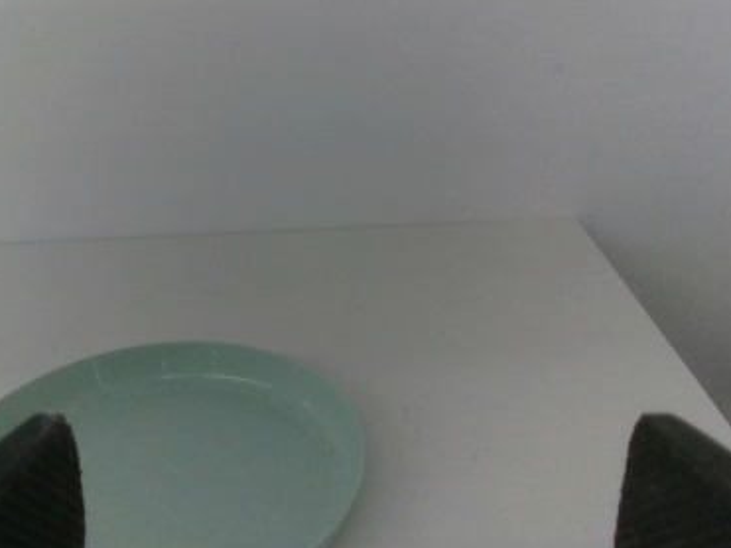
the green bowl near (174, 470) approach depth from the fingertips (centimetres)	24.9
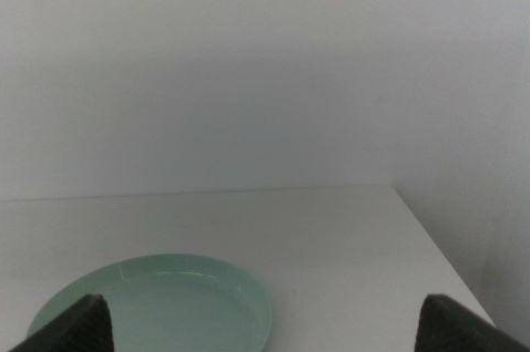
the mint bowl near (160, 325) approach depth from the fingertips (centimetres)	24.9
